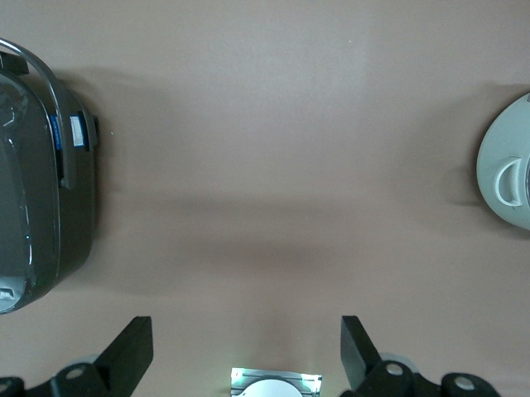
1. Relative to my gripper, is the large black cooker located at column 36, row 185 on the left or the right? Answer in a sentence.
I'm going with left.
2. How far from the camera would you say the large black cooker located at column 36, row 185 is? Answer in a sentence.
It's roughly 16.8 in from the lens.
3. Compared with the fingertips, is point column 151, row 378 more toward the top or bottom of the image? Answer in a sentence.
Point column 151, row 378 is closer to the bottom edge than the fingertips.
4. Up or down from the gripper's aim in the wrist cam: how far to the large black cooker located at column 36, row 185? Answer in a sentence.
Move 2.4 in up.
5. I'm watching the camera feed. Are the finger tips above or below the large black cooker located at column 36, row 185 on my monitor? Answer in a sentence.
In the picture, the finger tips are below the large black cooker located at column 36, row 185.
